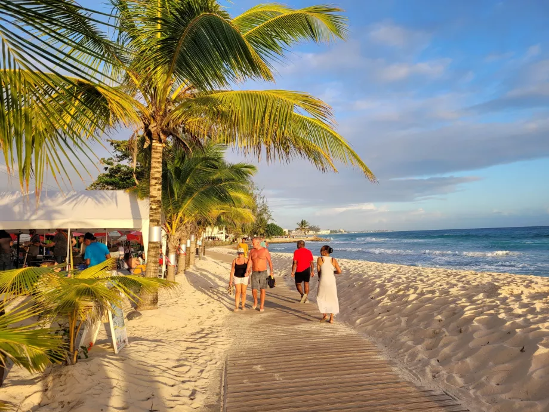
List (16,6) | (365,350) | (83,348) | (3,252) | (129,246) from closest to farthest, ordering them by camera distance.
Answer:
(16,6)
(83,348)
(365,350)
(3,252)
(129,246)

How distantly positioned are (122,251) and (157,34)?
11304 millimetres

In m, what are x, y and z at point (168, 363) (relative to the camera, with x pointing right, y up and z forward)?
(-1.32, -1.97, 4.41)

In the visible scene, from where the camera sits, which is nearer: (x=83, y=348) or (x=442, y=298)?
(x=83, y=348)

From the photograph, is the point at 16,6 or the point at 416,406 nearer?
the point at 16,6

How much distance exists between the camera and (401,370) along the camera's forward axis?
418 centimetres

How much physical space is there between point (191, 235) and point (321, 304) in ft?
52.2

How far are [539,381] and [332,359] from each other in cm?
217

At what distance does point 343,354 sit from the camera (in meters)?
4.72

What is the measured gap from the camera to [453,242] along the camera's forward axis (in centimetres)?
5109

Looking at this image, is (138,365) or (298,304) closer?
(138,365)

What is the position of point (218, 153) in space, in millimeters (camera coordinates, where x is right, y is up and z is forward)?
(-2158, 1998, 13523)

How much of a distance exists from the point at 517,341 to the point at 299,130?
3910mm

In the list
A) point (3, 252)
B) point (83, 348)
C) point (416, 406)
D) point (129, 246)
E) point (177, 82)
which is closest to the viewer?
point (416, 406)

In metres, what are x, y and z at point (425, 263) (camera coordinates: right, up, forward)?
(10.65, -4.07, 24.97)

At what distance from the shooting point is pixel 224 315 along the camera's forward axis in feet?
24.3

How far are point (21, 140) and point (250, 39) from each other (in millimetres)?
4630

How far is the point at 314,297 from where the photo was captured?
9.51 m

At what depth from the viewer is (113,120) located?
7047 millimetres

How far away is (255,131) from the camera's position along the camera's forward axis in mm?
5520

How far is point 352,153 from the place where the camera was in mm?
5410

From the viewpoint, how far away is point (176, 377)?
4059 mm

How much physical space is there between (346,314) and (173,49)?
5.74 m
